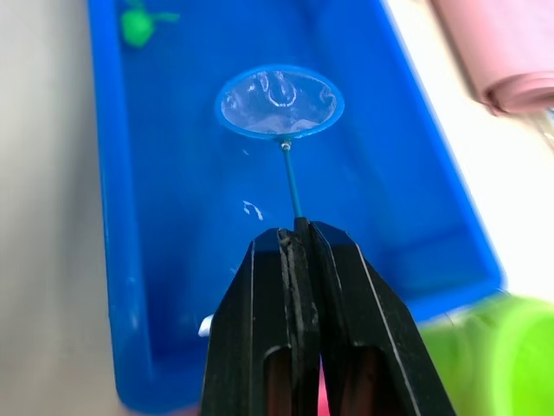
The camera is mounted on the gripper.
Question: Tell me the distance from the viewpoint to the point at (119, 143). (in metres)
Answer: The depth is 0.12 metres.

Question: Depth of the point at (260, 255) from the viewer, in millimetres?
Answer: Roughly 71 millimetres.

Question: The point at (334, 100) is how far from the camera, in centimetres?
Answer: 20 centimetres.

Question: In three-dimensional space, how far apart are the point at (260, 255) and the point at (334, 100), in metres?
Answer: Roughly 0.15 metres.

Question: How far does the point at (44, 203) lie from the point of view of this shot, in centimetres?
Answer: Depth: 17 centimetres.

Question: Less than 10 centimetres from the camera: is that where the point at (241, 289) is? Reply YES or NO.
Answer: YES

